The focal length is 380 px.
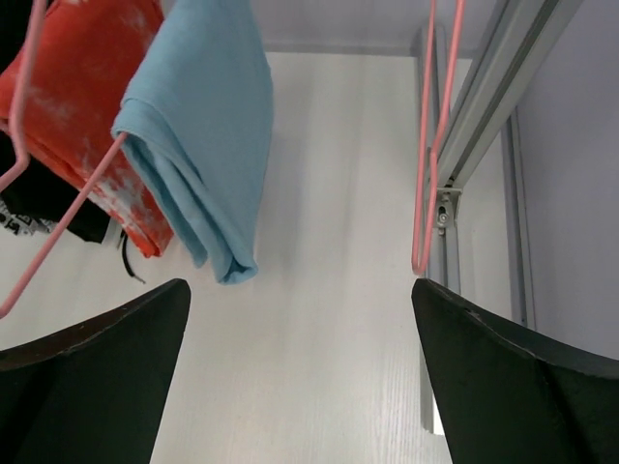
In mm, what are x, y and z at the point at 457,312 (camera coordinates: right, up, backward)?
(43, -22, -108)

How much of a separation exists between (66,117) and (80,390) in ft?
1.04

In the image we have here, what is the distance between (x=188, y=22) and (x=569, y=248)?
466mm

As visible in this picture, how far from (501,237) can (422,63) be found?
311 mm

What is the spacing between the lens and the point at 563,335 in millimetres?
437

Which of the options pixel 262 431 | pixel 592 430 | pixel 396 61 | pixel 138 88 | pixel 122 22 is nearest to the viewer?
pixel 592 430

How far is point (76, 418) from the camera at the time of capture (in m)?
0.08

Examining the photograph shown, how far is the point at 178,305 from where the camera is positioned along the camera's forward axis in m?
0.14

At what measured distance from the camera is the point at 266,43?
678mm

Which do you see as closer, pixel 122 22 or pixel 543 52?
pixel 543 52

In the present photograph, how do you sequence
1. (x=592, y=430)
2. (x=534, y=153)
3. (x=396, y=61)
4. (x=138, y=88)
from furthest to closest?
(x=396, y=61)
(x=534, y=153)
(x=138, y=88)
(x=592, y=430)

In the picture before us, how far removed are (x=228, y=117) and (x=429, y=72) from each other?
0.36m

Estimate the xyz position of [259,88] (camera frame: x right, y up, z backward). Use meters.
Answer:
(-0.059, 0.174, -0.448)

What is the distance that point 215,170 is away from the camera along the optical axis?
338mm

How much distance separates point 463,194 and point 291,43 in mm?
399

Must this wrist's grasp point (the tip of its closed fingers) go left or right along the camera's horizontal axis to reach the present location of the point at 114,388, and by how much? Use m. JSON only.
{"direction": "left", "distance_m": 0.044}

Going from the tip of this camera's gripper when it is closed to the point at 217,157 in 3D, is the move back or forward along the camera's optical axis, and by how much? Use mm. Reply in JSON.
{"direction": "forward", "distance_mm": 194}

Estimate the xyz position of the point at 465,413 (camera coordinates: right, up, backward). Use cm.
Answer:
(4.3, -4.8, -10.2)

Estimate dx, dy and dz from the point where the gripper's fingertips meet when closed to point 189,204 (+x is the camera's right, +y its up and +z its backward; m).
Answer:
(-0.099, 0.047, -0.175)

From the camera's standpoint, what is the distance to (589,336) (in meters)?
0.39

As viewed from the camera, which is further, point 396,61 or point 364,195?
point 396,61

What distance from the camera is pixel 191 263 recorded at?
0.54 metres

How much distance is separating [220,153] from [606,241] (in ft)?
1.28

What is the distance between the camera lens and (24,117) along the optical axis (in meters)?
0.29

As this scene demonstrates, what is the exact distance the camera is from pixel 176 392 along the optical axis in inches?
19.01

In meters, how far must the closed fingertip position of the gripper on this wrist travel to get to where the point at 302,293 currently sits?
0.37

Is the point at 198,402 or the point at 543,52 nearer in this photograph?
the point at 543,52
